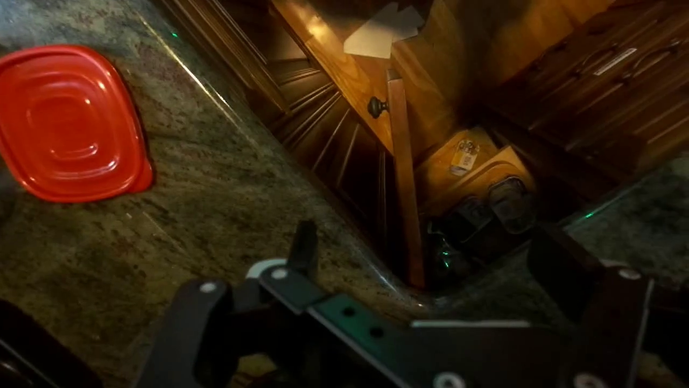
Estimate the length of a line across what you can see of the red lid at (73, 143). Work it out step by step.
Actual size ≈ 15.6 cm
Opposite edges: (53, 45), (86, 202)
Apparent size = √((86 - 53)² + (202 - 45)²) = 160 px
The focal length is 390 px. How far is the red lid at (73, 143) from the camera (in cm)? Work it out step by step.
Distance = focal length × actual size / apparent size = 390 × 15.6 / 160 = 38.0 cm
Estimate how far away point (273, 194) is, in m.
0.422
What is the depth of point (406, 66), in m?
1.229
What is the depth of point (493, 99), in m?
1.142
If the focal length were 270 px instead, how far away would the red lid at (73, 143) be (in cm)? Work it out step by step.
Distance = focal length × actual size / apparent size = 270 × 15.6 / 160 = 26.3 cm
